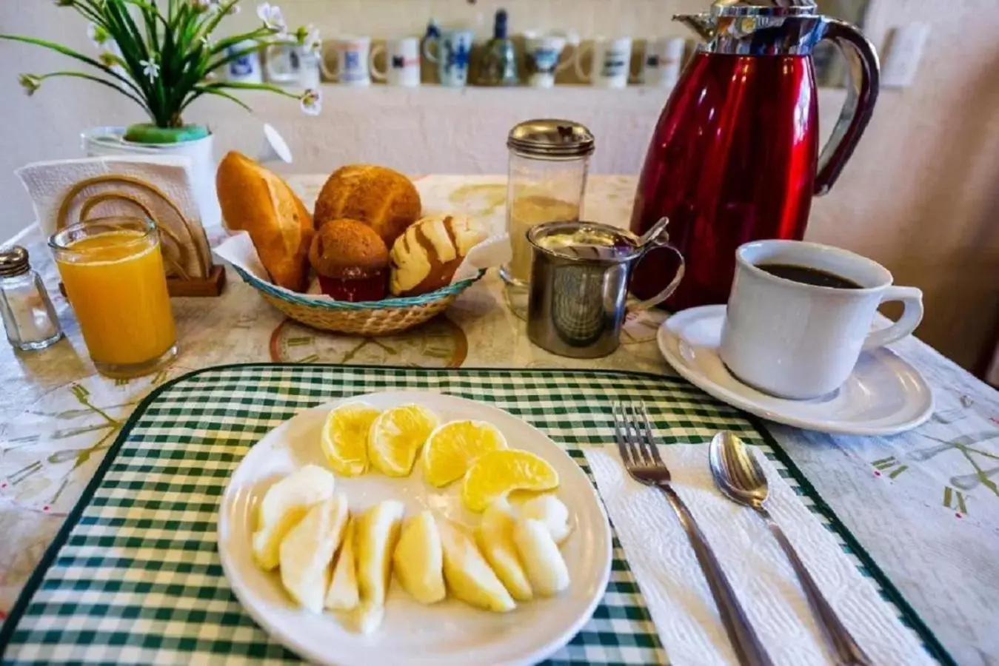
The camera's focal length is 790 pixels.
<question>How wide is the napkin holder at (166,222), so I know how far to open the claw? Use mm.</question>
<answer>About 126 millimetres across.</answer>
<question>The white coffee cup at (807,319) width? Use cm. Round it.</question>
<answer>About 9 centimetres across.</answer>
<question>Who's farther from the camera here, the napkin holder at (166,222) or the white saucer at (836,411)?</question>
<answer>The napkin holder is further away.</answer>
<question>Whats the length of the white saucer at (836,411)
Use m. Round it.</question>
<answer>close to 0.17 metres</answer>
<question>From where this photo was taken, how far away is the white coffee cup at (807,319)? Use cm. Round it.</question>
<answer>The depth is 46 centimetres.</answer>
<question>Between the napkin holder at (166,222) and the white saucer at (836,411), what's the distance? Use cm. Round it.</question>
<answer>Roughly 47 centimetres in a straight line.</answer>
